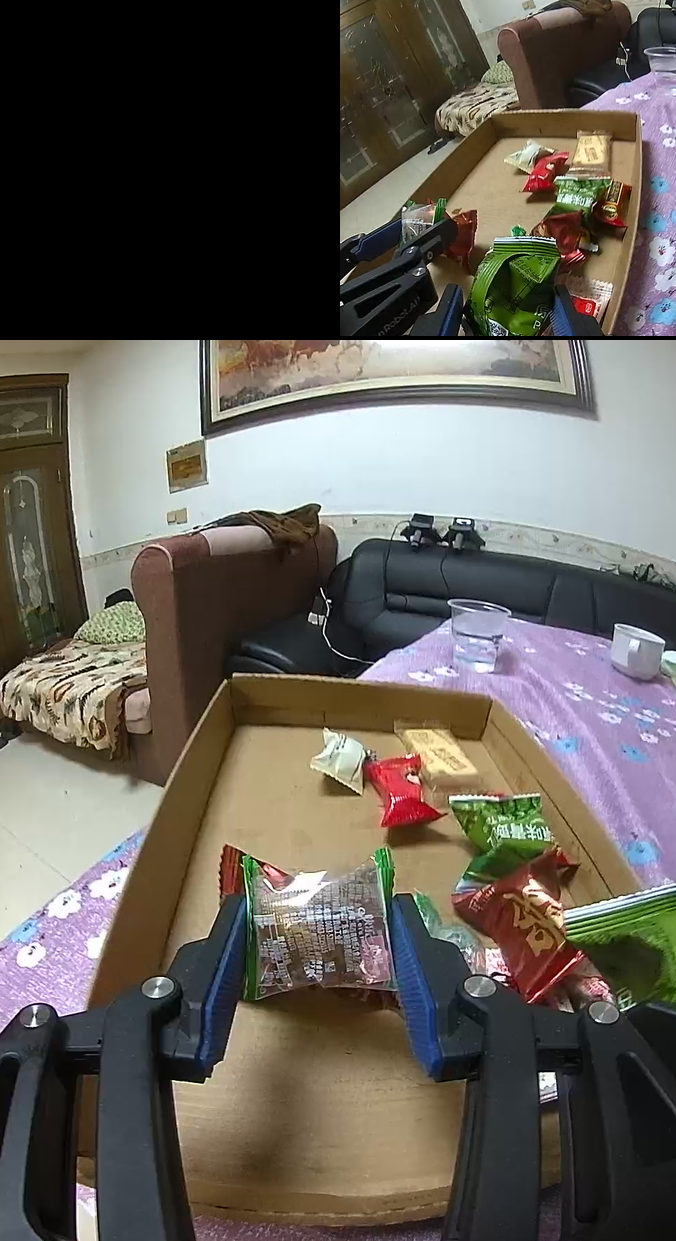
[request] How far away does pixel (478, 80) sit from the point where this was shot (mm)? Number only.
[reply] 3347
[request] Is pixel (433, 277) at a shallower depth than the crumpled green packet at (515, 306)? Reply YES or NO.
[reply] NO
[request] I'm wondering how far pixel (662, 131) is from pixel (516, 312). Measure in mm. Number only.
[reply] 295
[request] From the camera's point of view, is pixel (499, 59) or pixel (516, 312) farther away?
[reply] pixel (499, 59)
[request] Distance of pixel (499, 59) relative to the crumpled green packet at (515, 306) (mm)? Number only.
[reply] 3206
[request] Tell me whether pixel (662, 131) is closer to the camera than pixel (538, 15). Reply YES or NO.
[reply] YES
